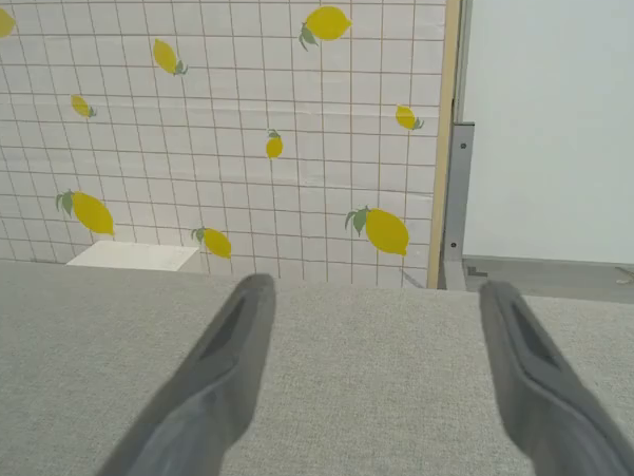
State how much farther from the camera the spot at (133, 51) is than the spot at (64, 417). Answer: 60.6 centimetres
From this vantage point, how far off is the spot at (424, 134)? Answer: 86.7 centimetres
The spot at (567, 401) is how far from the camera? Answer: 7.5 centimetres
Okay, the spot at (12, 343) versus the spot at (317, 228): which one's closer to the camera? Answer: the spot at (12, 343)
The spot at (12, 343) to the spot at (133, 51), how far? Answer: 67.0 centimetres
